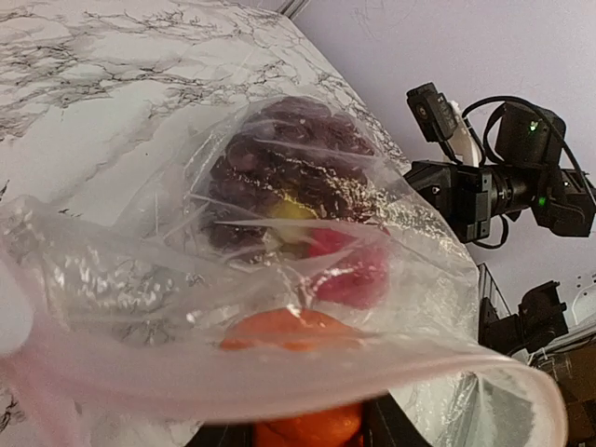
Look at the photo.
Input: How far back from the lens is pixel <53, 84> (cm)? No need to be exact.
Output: 18
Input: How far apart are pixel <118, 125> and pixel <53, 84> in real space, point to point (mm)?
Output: 75
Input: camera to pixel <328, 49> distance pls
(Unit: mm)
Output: 620
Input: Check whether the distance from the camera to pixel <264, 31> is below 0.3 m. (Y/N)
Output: N.
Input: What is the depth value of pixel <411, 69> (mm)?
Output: 551
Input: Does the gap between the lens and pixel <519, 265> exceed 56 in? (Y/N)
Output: N.
